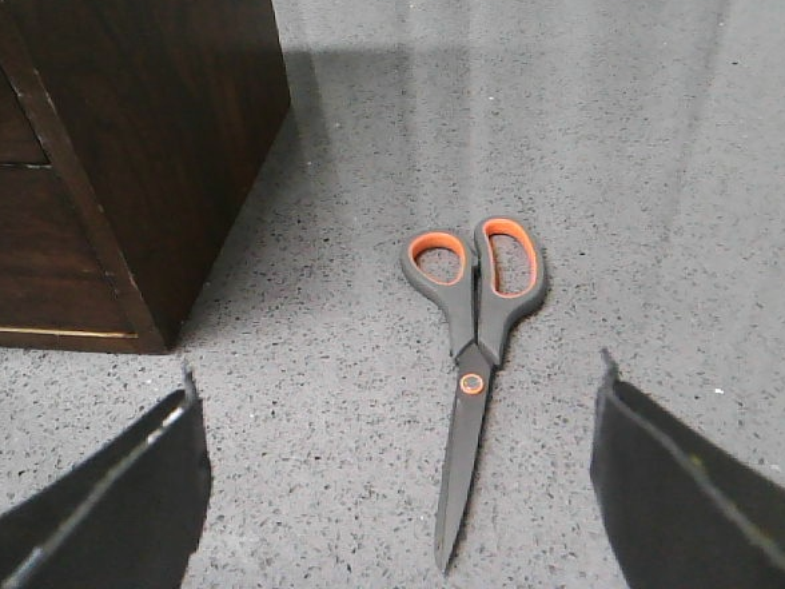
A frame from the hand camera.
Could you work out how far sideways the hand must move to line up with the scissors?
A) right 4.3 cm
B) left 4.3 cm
A) right 4.3 cm
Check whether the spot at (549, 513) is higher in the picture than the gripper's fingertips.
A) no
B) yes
A) no
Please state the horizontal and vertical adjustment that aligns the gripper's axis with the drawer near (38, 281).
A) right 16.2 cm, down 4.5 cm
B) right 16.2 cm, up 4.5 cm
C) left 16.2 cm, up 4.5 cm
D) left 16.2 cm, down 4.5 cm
D) left 16.2 cm, down 4.5 cm
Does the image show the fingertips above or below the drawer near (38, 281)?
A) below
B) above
A) below
